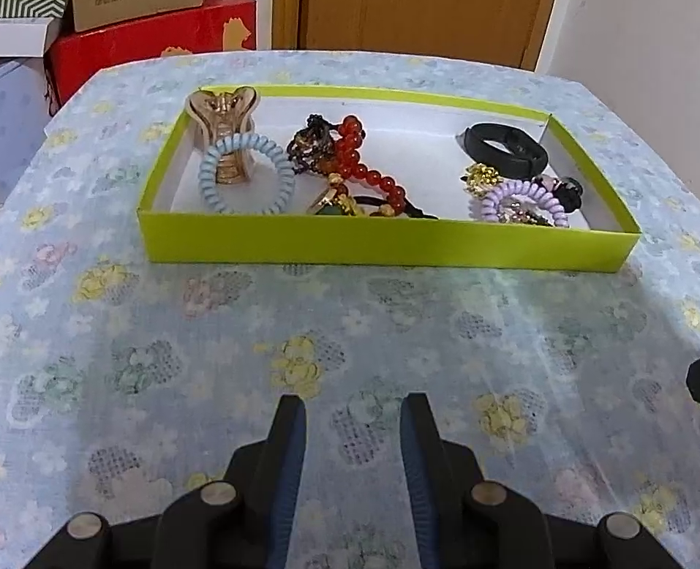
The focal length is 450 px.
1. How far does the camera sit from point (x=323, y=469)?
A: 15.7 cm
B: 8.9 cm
A
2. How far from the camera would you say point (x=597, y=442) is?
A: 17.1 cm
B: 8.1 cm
A
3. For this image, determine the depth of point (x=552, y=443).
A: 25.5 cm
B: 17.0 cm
B
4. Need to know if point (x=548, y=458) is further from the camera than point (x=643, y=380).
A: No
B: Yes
A
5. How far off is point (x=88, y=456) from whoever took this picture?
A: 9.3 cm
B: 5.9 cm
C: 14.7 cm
C
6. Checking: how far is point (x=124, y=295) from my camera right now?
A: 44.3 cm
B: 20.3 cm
B
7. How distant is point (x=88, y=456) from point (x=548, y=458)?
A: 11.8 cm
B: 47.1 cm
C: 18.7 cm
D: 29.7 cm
C
